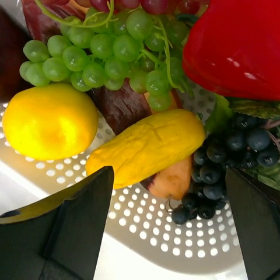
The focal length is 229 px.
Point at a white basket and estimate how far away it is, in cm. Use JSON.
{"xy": [158, 228], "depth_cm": 23.0}
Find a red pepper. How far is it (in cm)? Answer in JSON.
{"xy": [262, 47], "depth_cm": 12.9}
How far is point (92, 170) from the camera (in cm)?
21.0
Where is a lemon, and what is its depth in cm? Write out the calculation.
Location: (49, 119)
Edge pixels: (43, 86), (57, 159)
Apparent span = √((57 - 43)² + (159 - 86)²) = 74 px
Actual span ≈ 6.3 cm
Depth = focal length × actual span / apparent span = 229 × 6.3 / 74 = 19.5 cm
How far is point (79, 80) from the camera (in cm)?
18.5
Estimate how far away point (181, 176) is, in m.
0.23
